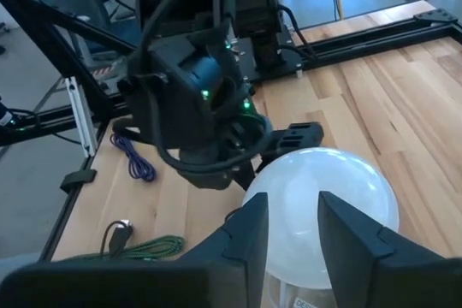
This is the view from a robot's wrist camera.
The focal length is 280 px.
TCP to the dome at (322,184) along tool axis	5.8 centimetres
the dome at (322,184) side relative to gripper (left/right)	right
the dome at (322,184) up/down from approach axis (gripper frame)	2.1 centimetres down
